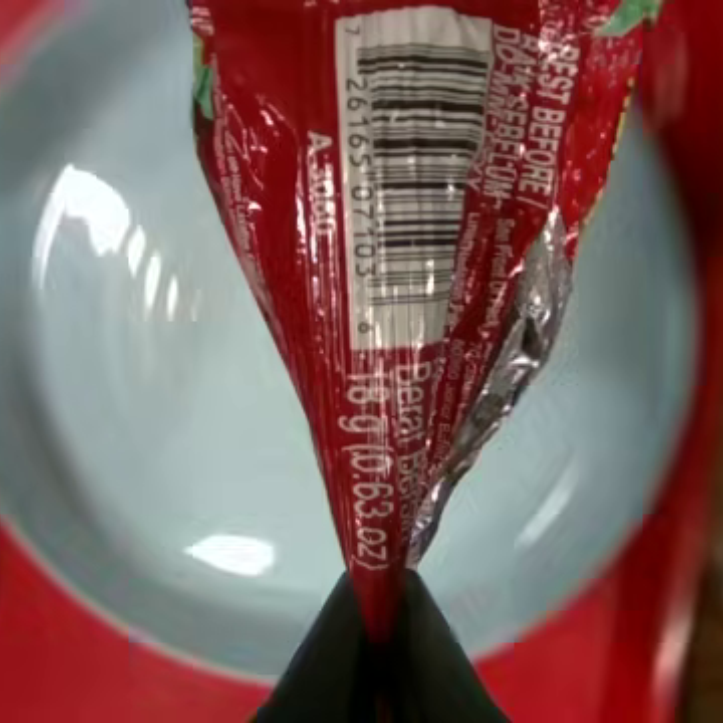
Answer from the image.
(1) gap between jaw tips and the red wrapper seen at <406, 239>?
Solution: 5 centimetres
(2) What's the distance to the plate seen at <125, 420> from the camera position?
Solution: 18 centimetres
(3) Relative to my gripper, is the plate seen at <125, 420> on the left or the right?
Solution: left
